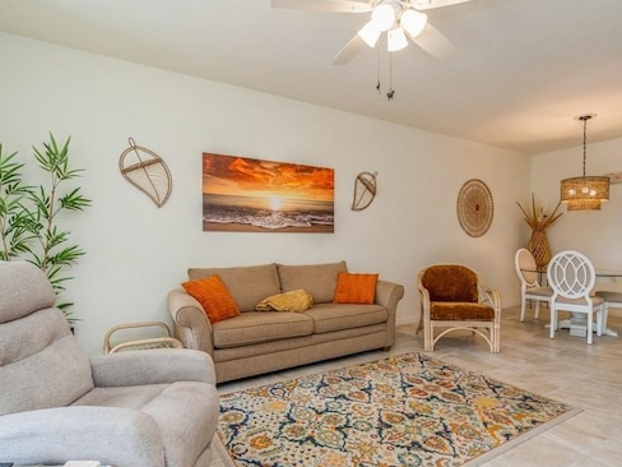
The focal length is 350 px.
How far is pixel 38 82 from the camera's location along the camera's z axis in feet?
9.62

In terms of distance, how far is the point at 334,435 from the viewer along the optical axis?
2.01m

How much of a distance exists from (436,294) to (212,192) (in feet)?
9.04

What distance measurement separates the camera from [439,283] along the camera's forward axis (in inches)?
158

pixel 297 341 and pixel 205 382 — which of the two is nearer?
pixel 205 382

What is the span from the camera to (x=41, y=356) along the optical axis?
1.56m

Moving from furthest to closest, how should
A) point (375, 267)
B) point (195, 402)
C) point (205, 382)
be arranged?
point (375, 267) > point (205, 382) > point (195, 402)

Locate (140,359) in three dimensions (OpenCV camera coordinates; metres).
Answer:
(-0.85, 0.64, 1.80)

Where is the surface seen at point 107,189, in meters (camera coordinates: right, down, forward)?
(-1.74, -0.37, 3.13)

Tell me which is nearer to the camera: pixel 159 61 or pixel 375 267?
pixel 159 61

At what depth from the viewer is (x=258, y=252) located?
3.78m

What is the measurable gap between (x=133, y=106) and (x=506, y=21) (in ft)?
10.1

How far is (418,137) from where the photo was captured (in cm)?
490

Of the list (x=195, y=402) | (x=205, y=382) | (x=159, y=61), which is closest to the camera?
(x=195, y=402)

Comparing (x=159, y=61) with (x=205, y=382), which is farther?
(x=159, y=61)

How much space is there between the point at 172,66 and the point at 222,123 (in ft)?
2.05

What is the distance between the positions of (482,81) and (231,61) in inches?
93.1

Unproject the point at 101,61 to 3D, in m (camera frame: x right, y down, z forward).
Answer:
(-1.77, -1.46, 3.13)

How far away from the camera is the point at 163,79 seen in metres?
3.36

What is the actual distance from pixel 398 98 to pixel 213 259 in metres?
2.63

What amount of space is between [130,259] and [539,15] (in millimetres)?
3696

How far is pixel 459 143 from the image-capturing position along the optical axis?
529 centimetres

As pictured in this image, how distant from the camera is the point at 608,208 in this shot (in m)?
5.14
